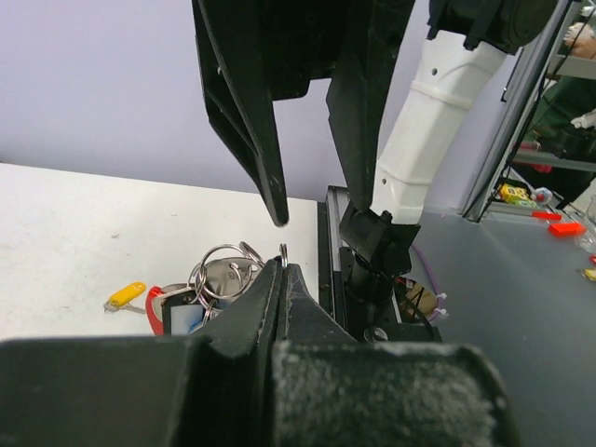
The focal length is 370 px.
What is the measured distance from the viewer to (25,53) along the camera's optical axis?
637mm

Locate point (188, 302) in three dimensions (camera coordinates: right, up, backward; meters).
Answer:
(-0.050, -0.034, -0.169)

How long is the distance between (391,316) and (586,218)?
58.8 centimetres

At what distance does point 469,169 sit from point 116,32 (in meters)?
0.69

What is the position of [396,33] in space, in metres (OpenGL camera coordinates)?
(0.044, 0.084, -0.158)

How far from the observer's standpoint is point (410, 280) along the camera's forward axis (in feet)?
1.84

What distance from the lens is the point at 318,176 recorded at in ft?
2.48

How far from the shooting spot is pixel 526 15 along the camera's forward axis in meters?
0.31

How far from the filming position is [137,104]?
679mm

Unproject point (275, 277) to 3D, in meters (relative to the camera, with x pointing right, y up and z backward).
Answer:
(-0.007, -0.017, -0.121)

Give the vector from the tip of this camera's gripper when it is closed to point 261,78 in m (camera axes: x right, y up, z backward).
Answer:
(-0.009, 0.079, -0.001)

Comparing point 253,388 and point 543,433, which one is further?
point 543,433

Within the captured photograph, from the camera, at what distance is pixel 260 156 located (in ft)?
0.54

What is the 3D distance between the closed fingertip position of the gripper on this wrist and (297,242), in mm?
460

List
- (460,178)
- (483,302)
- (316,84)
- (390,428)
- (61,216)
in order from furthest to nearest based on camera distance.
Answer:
(460,178) > (316,84) > (61,216) > (483,302) > (390,428)

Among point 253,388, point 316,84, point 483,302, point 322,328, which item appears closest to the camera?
point 253,388

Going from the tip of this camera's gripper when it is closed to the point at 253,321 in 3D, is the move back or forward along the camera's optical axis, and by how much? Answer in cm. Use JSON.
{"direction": "back", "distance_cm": 6.3}

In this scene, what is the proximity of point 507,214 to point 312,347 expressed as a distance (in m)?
0.88

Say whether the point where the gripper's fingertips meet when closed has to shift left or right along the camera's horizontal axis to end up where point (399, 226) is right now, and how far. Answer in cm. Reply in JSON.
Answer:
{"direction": "right", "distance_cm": 12.2}

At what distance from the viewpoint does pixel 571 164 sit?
3.739 ft

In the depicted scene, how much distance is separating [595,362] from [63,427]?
0.62 m

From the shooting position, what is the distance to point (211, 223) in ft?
2.04

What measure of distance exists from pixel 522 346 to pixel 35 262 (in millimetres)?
669

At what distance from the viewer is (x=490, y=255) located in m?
0.65

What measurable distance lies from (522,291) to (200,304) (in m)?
0.58

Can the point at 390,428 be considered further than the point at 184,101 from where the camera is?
No

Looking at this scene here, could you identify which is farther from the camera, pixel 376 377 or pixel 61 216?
pixel 61 216
